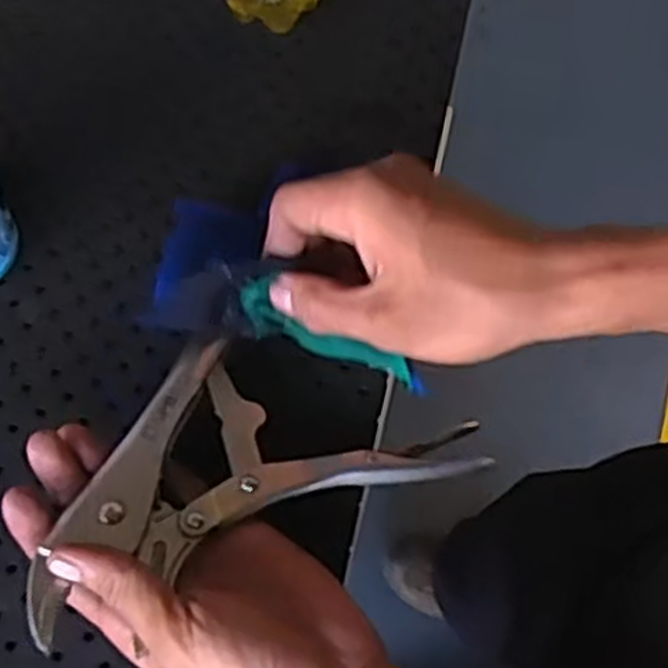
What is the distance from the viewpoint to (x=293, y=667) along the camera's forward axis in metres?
0.368

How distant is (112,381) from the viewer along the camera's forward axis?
1.567ft

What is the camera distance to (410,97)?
0.559m

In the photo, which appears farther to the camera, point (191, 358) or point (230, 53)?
point (230, 53)

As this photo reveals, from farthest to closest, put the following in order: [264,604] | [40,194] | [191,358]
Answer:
[40,194] → [191,358] → [264,604]

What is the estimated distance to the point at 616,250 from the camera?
0.394m

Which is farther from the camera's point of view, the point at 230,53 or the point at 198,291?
the point at 230,53

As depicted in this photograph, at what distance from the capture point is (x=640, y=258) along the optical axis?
0.392 meters

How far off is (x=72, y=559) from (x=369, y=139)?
290 mm

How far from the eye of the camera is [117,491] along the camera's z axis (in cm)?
41.9

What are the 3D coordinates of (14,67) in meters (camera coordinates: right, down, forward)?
(-0.186, -0.155, 0.552)

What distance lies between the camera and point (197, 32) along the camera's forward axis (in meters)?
0.577

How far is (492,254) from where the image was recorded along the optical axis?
395mm

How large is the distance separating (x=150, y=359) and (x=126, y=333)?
21mm

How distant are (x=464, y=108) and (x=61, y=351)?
2.060m

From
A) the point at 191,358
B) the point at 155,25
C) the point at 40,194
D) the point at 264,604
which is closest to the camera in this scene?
the point at 264,604

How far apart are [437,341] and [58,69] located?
0.988 feet

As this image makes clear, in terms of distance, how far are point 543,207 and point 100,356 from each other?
2.181 meters

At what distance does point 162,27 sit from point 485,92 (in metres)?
1.879

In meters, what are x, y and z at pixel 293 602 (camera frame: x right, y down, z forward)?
(-0.018, 0.116, 0.398)

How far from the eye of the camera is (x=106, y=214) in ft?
1.714

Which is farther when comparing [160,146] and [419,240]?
[160,146]

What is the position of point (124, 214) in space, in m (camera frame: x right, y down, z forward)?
(-0.116, -0.066, 0.523)
